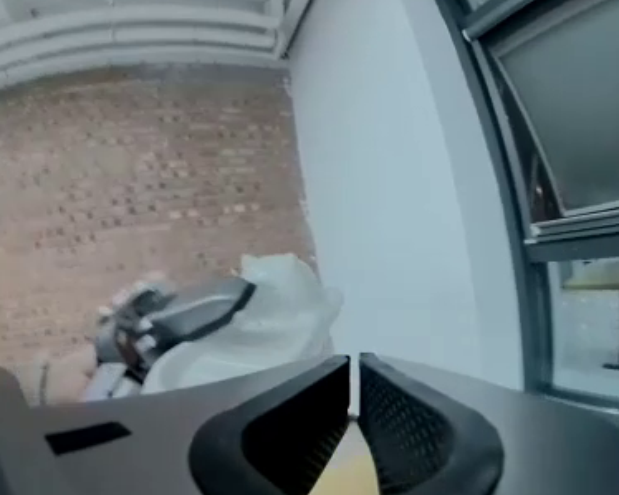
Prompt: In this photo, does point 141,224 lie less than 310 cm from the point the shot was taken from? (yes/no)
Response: yes

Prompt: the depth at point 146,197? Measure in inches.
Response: 52.6 in

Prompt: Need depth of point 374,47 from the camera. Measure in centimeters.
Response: 74.8 cm

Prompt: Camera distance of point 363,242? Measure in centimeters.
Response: 105.0 cm

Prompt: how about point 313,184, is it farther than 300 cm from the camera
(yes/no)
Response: no

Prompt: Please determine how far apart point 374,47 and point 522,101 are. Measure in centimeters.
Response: 62.2 cm

